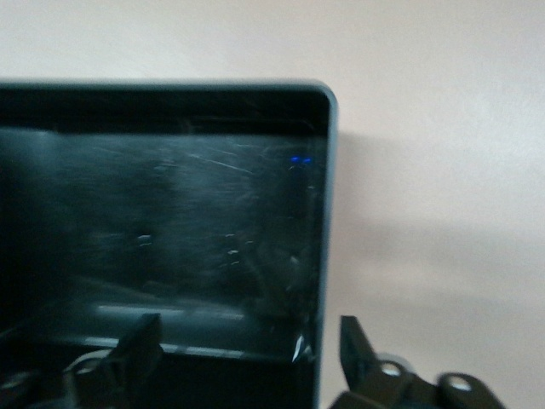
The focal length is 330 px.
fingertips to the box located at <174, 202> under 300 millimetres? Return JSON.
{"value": true}
